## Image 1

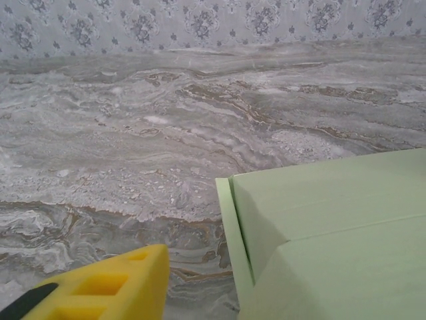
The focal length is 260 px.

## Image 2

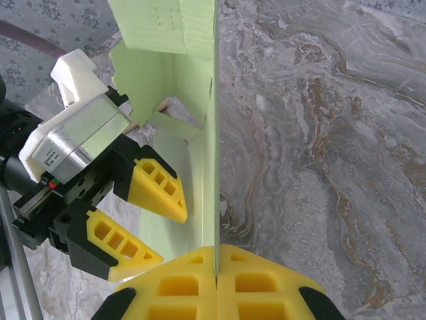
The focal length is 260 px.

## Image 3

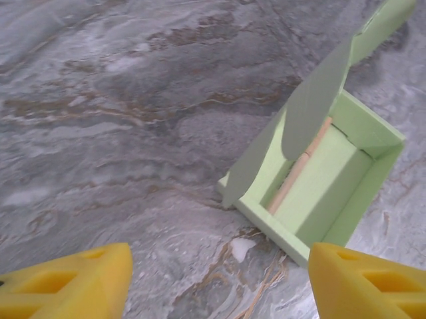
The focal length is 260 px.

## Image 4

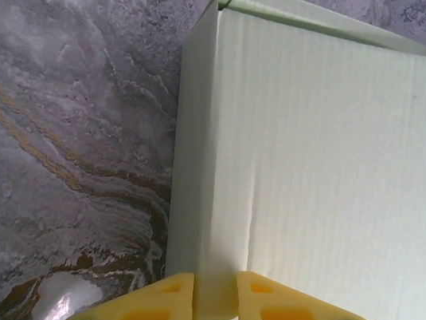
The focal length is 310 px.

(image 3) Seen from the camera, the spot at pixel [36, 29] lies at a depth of 27.4 centimetres.
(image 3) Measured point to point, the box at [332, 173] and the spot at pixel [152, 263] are 19.2 centimetres apart.
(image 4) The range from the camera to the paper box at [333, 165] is 10.5 centimetres.
